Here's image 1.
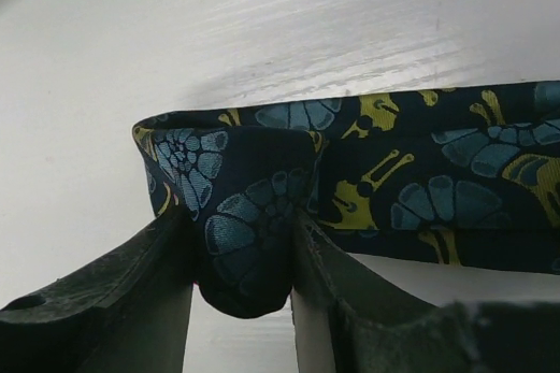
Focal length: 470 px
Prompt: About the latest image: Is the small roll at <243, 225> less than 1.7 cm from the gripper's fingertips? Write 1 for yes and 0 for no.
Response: 0

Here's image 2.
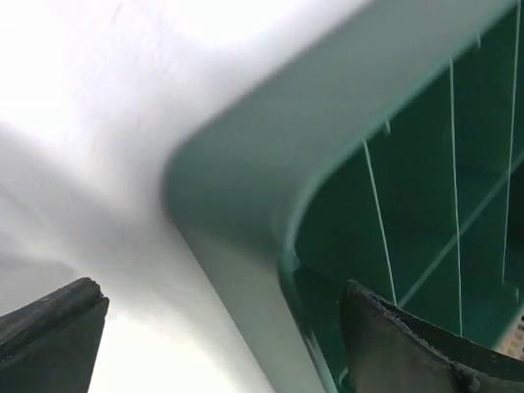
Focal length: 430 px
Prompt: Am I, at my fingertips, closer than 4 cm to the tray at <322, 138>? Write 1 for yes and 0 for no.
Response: 0

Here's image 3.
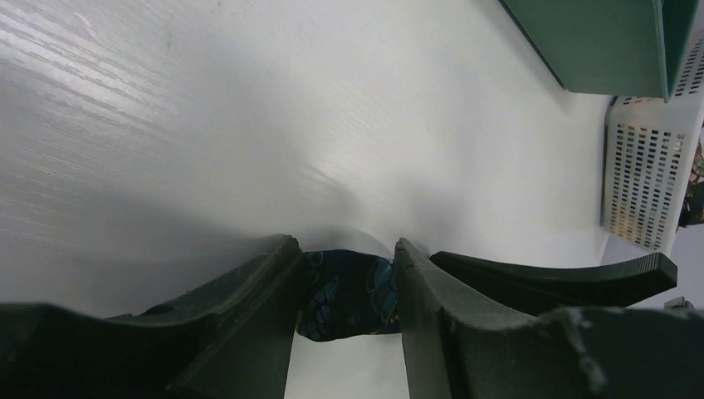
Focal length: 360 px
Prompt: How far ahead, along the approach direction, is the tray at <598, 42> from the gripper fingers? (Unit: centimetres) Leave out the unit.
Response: 16.4

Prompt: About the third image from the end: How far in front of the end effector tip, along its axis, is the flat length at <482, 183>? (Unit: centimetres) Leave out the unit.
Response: 1.3

